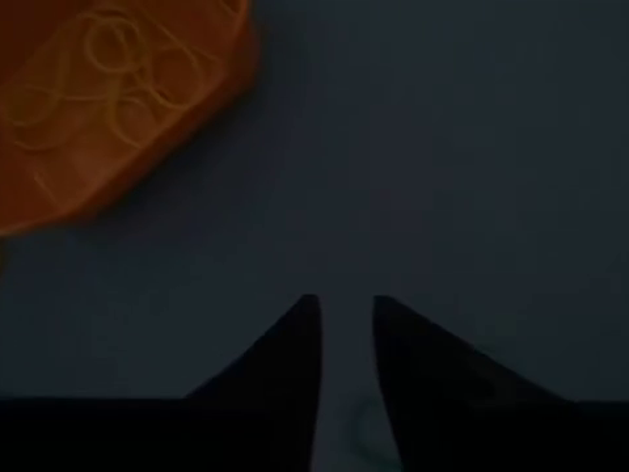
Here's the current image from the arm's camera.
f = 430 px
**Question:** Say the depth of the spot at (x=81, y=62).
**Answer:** Estimated at 21.4 cm.

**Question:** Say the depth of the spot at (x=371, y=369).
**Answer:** Estimated at 20.2 cm.

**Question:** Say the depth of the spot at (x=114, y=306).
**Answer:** Estimated at 22.0 cm.

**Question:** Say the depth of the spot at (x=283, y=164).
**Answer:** Estimated at 21.2 cm.

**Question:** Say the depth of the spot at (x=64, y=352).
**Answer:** Estimated at 22.2 cm.

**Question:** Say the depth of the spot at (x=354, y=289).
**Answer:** Estimated at 20.5 cm.

